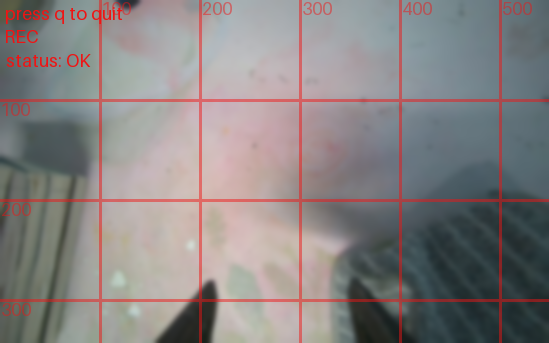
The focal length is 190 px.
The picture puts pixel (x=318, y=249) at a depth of 15.1 cm.
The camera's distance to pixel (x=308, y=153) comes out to 15.8 cm.
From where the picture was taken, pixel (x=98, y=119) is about 23.0 cm away.
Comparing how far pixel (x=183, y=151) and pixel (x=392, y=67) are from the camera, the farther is pixel (x=183, y=151).
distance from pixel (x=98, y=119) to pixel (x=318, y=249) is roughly 28.2 cm
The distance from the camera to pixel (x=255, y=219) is 16.7 cm.
